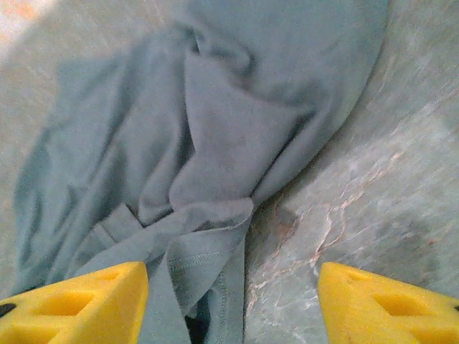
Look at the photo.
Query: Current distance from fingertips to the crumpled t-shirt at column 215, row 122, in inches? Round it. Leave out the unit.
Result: 4
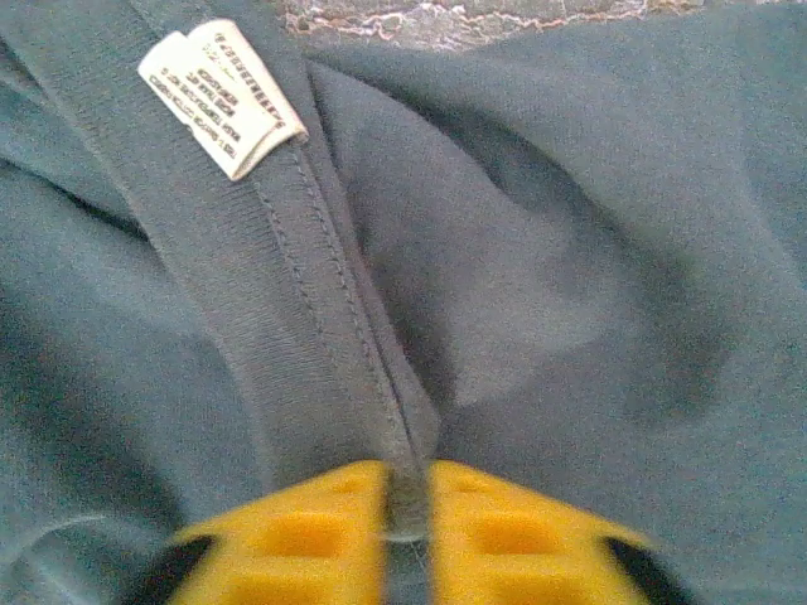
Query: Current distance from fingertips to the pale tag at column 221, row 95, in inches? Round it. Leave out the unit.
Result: 3
